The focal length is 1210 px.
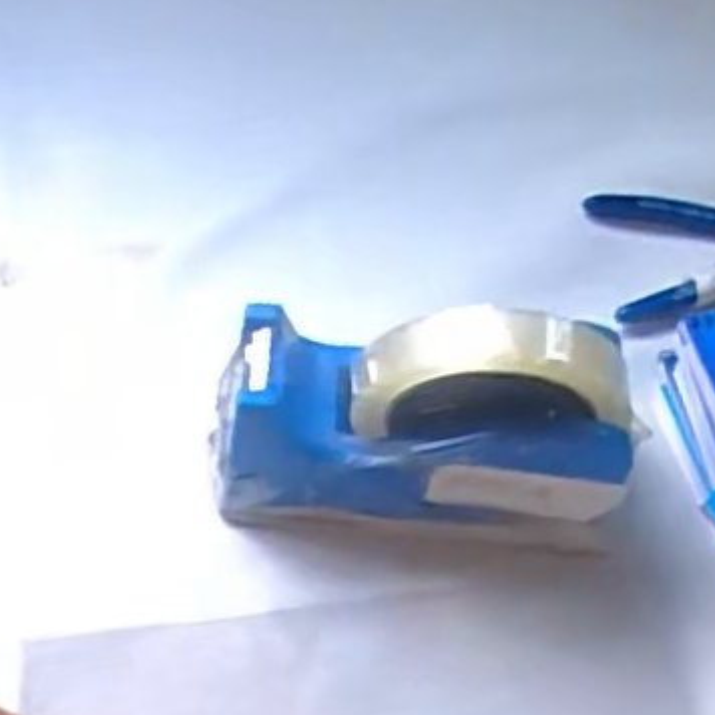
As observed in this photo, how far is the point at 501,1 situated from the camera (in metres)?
0.647

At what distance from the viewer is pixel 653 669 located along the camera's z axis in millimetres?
478

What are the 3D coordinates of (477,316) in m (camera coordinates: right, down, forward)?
(0.042, -0.015, 0.418)

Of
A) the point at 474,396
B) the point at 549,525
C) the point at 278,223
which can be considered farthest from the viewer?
the point at 278,223

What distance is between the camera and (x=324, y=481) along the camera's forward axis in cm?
47.2

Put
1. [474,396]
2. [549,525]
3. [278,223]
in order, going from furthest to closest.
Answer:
[278,223]
[549,525]
[474,396]

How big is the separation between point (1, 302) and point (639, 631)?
0.310 meters

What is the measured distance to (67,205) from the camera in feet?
1.908

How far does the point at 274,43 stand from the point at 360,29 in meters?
0.046

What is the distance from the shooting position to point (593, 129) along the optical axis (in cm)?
61.1

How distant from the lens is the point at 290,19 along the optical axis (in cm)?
63.3

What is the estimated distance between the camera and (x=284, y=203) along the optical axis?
0.571 meters

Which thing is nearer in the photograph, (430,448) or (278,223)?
(430,448)

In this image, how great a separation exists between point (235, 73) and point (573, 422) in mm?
280

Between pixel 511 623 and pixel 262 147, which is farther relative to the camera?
pixel 262 147

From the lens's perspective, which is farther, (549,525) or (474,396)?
(549,525)

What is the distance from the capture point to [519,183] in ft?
1.939

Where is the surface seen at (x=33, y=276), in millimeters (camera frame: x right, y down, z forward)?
(-149, -38, 557)

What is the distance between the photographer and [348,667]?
0.478m

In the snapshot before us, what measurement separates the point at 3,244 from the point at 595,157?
29.2 cm

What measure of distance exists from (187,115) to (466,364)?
26.2cm

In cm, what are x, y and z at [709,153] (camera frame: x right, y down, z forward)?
(17.8, -10.3, 60.2)

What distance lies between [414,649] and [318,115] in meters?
0.267
